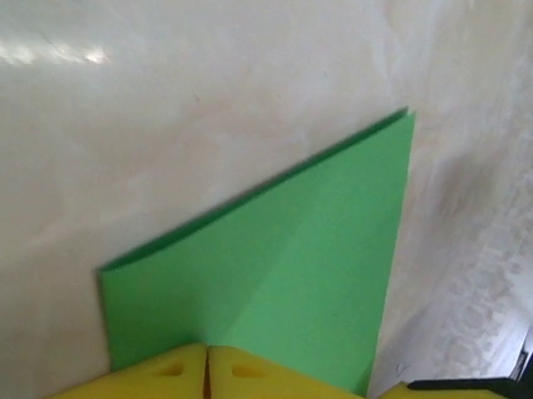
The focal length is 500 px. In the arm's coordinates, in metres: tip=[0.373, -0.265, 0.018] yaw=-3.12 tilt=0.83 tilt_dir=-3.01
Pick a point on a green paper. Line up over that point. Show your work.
Green paper: pixel (276, 275)
Going straight down, the gripper lands at: (197, 363)
Gap right in the picture ≈ 0.023 m
Gap up in the picture ≈ 0.010 m
Picture right, in the arm's axes = (cos(yaw), sin(yaw)) = (cos(-3.12), sin(-3.12)) = (-1.000, -0.022)
Picture up, in the arm's axes = (-sin(yaw), cos(yaw)) = (0.022, -1.000)
Move = gap right × picture right + gap up × picture up = 0.023 × (-1.000, -0.022) + 0.010 × (0.022, -1.000) = (-0.023, -0.011) m
New position = tip + move = (0.373, -0.265) + (-0.023, -0.011) = (0.350, -0.276) m
Length of the move = √((-0.023)² + (-0.011)²) = 0.025 m
Lined up before the move (within 0.02 m)? 0.025 ≥ 0.02, so no
